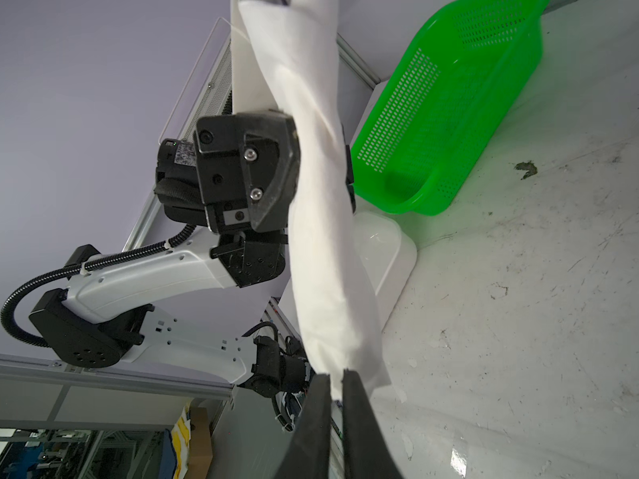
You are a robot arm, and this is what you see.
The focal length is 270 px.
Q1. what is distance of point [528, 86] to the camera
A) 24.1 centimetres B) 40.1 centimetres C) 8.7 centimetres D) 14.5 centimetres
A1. B

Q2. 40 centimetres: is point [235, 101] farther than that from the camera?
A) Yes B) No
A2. B

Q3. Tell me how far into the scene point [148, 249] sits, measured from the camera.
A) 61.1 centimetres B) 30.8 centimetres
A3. B

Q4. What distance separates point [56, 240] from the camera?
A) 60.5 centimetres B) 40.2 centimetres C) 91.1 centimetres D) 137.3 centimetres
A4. A

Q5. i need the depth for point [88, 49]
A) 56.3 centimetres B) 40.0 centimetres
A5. A

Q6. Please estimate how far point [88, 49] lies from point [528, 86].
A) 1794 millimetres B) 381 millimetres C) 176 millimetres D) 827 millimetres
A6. D

